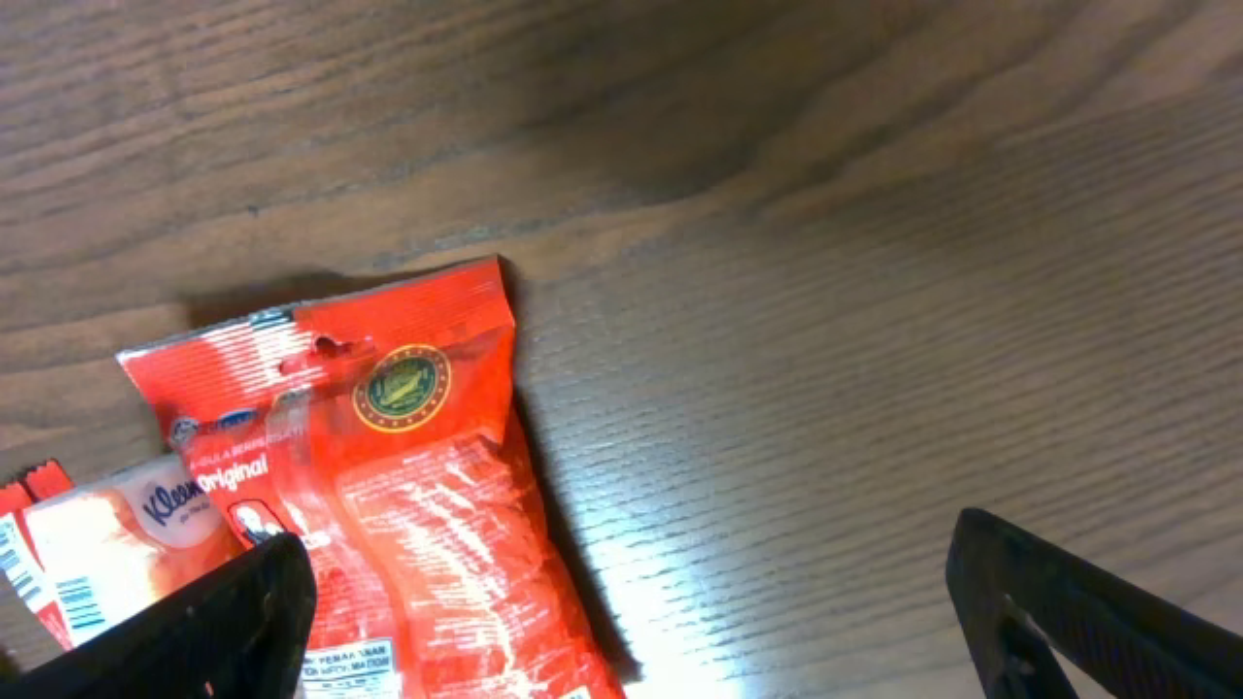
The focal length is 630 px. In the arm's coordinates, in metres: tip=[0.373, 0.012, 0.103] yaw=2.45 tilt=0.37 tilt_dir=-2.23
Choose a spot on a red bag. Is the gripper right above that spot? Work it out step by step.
Red bag: pixel (335, 400)
Going straight down, the gripper lands at: (621, 433)
Gap right in the image ~ -0.083 m
Gap up in the image ~ 0.013 m
Image right, in the arm's axes = (cos(yaw), sin(yaw)) = (cos(2.45), sin(2.45)) = (-0.770, 0.638)
Image up, in the arm's axes = (-sin(yaw), cos(yaw)) = (-0.638, -0.770)
Move = gap right * image right + gap up * image up = -0.083 * (-0.770, 0.638) + 0.013 * (-0.638, -0.770) = (0.056, -0.063) m
Goal = tip + move = (0.373, 0.012) + (0.056, -0.063) = (0.429, -0.051) m
Distance to move = sqrt(0.056**2 + (-0.063)**2) = 0.084 m
Lined up (within 0.02 m)? 0.084 >= 0.02, so no
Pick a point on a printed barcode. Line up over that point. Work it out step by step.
Printed barcode: pixel (84, 614)
Going straight down, the gripper lands at: (621, 433)
Gap right in the image ~ -0.138 m
Gap up in the image ~ -0.039 m
Image right, in the arm's axes = (cos(yaw), sin(yaw)) = (cos(2.45), sin(2.45)) = (-0.770, 0.638)
Image up, in the arm's axes = (-sin(yaw), cos(yaw)) = (-0.638, -0.770)
Move = gap right * image right + gap up * image up = -0.138 * (-0.770, 0.638) + (-0.039) * (-0.638, -0.770) = (0.131, -0.058) m
Goal = tip + move = (0.373, 0.012) + (0.131, -0.058) = (0.504, -0.046) m
Distance to move = sqrt(0.131**2 + (-0.058)**2) = 0.143 m
Lined up to begin with (within 0.02 m)? 0.143 >= 0.02, so no
